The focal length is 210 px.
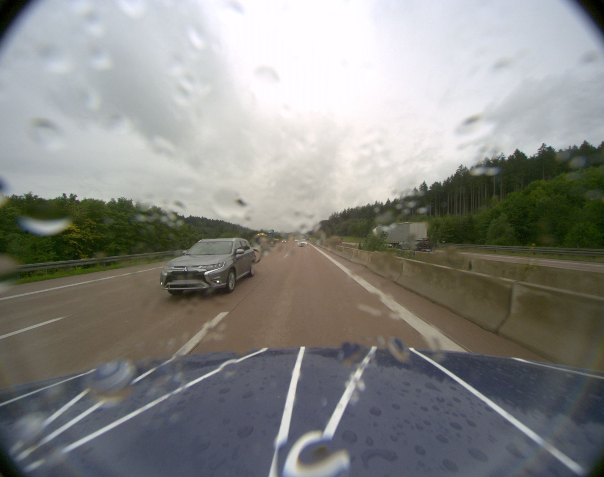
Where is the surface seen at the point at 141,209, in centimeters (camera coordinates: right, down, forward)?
(-4040, -787, 5293)

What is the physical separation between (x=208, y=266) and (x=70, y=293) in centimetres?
606

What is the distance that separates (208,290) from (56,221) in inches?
1857

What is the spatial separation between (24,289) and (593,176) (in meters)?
71.8

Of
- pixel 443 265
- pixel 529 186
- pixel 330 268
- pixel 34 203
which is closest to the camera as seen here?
pixel 443 265

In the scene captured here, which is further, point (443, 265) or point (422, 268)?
point (422, 268)

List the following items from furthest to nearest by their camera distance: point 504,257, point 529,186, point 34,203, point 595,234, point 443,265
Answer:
point 529,186
point 34,203
point 595,234
point 504,257
point 443,265

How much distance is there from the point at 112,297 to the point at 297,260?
11.2m

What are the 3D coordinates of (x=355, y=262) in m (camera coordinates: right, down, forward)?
(3.05, 1.28, 12.36)

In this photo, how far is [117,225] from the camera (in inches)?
1747

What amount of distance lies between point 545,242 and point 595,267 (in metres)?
26.8

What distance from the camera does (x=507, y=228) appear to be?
39.8 meters

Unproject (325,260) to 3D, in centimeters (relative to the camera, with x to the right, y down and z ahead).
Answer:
(162, 141, 1572)

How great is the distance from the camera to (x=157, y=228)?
57.6 meters

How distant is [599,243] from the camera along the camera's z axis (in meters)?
25.1

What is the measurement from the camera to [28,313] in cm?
543

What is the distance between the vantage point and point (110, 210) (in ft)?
140

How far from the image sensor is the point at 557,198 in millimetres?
36019

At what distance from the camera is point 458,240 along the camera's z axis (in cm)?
5395

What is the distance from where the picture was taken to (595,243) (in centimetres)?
2520

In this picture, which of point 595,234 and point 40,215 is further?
point 40,215

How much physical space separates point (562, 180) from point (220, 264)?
64.2 meters

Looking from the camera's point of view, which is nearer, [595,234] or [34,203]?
[595,234]
